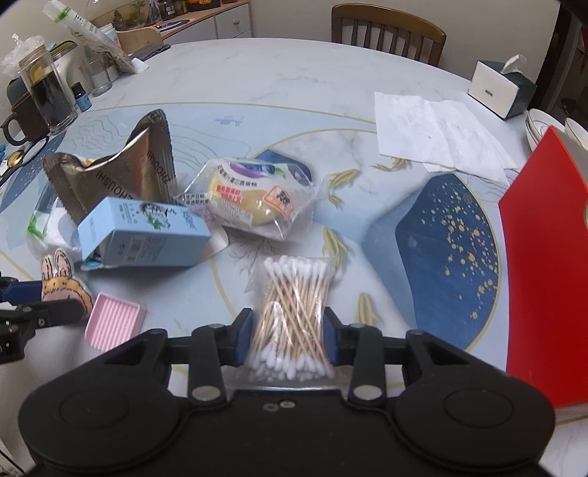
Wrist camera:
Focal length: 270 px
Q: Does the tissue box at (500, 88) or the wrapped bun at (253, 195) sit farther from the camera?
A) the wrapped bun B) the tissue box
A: B)
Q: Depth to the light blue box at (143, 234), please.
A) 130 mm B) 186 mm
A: A)
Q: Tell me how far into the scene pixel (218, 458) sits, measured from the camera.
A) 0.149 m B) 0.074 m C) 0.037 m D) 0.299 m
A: C)
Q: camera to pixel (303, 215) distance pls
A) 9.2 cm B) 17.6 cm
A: B)
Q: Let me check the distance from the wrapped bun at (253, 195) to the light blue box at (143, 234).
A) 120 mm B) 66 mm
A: B)
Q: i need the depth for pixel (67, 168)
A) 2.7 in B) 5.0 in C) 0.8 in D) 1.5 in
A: B)
